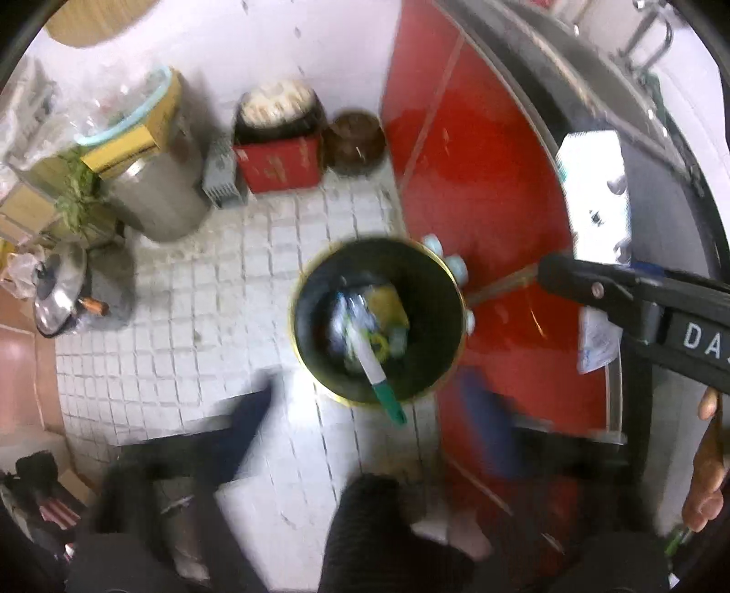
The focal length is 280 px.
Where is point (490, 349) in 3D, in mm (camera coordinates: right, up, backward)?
(192, -78, -399)

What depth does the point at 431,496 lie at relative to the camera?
74.2 centimetres

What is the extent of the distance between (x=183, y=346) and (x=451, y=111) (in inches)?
37.70

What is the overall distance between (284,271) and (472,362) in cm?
61.6

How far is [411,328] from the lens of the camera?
22.22 inches

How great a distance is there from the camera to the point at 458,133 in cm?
38.2

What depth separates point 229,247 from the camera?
0.85 meters

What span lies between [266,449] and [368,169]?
96.2 cm

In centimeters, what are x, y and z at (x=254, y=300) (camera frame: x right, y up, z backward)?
(-34.2, -0.6, -82.1)

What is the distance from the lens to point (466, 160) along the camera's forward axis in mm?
382

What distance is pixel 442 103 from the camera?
0.41 meters

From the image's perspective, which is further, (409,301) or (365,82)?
(365,82)

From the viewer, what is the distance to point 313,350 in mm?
435

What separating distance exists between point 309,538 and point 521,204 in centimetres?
107.0

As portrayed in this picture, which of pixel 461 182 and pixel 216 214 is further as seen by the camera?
pixel 216 214

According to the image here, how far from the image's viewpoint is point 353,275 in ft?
1.65

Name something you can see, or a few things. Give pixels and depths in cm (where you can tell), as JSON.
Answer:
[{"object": "bin", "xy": [378, 319], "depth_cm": 53.7}, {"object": "pen", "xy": [372, 365]}]
